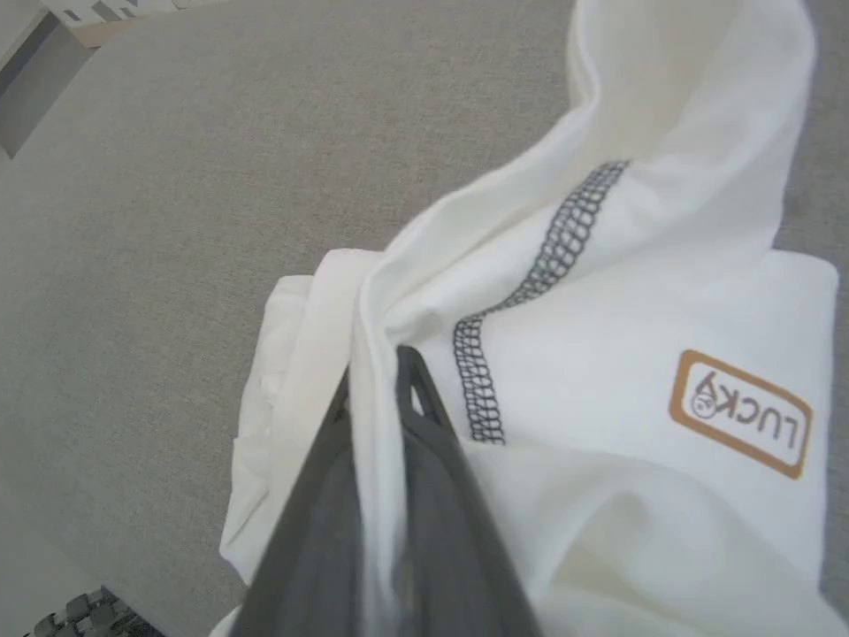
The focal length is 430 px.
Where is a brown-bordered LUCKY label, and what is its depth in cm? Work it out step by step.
Pixel: (729, 405)
Endpoints: (675, 378), (808, 443)
Apparent size = sqrt((808 - 675)^2 + (443 - 378)^2) = 148 px
Physical size: about 4.3 cm
Depth = focal length * physical size / apparent size = 430 * 4.3 / 148 = 12.5 cm
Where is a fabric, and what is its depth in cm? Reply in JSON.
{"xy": [340, 107], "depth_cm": 26.3}
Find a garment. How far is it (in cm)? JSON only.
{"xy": [592, 293], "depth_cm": 14.1}
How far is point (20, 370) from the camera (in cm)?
29.5
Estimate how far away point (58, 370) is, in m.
0.277
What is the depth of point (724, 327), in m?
0.139
